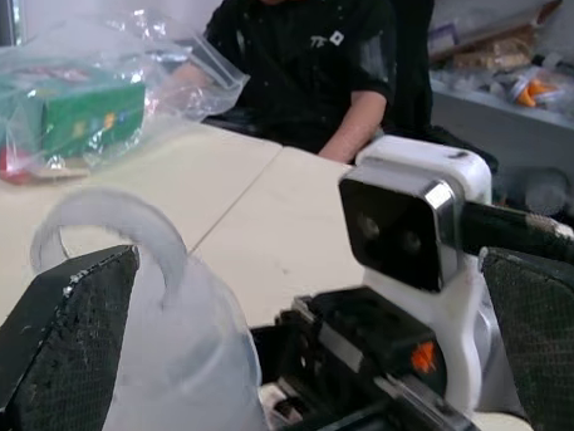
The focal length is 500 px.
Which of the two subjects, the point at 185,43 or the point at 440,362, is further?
the point at 185,43

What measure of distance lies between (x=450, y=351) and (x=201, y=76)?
55.9 centimetres

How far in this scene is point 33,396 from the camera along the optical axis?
0.194 feet

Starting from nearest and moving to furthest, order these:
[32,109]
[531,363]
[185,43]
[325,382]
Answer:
1. [531,363]
2. [325,382]
3. [32,109]
4. [185,43]

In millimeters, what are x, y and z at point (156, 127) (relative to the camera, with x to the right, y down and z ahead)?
(-164, -111, 621)

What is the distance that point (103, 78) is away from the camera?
52.8 centimetres

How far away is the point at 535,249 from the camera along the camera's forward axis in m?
0.144

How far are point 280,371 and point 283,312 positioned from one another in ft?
0.072

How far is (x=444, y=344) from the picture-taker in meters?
0.178

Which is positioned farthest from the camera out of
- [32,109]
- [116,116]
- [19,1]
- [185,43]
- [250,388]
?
[19,1]

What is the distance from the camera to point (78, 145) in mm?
512

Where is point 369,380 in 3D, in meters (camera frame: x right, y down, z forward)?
(0.026, 0.052, 0.158)

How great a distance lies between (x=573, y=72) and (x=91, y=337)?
71.87 inches

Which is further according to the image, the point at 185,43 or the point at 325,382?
the point at 185,43

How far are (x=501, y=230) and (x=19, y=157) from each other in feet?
1.469

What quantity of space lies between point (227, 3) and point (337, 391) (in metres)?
1.168

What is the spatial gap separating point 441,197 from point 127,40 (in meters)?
0.577

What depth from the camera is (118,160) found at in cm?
56.5

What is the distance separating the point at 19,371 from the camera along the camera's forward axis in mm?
58

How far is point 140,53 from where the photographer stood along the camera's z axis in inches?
24.41

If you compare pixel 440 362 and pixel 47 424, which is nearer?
pixel 47 424

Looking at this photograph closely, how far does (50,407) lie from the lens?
0.207ft

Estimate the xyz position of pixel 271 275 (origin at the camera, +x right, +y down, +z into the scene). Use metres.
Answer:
(-0.013, 0.053, 0.431)
